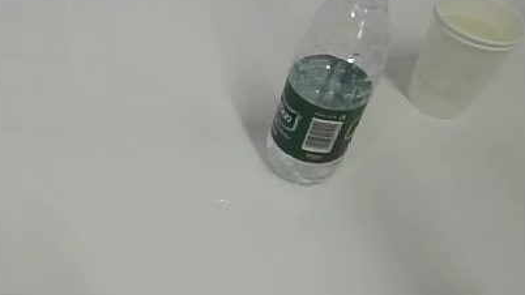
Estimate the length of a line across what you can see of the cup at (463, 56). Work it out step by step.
Physical size ≈ 5.3 cm
Opposite edges: (425, 44), (496, 67)
Size in the image = sqrt((496 - 425)^2 + (67 - 44)^2) = 75 px
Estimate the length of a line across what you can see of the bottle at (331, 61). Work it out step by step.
Physical size ≈ 5.1 cm
Opposite edges: (300, 47), (376, 81)
Size in the image = sqrt((376 - 300)^2 + (81 - 47)^2) = 83 px
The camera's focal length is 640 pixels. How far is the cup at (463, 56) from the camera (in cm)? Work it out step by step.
Depth = focal length * physical size / size in the image = 640 * 5.3 / 75 = 45.2 cm
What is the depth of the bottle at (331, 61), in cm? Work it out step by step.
Depth = focal length * physical size / size in the image = 640 * 5.1 / 83 = 39.3 cm
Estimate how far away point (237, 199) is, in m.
0.451
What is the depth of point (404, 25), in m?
0.609
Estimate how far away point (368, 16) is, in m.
0.371
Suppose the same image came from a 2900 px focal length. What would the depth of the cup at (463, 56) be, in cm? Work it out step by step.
Depth = focal length * physical size / size in the image = 2900 * 5.3 / 75 = 204.9 cm
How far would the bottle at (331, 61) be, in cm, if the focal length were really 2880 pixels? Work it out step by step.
Depth = focal length * physical size / size in the image = 2880 * 5.1 / 83 = 177.0 cm
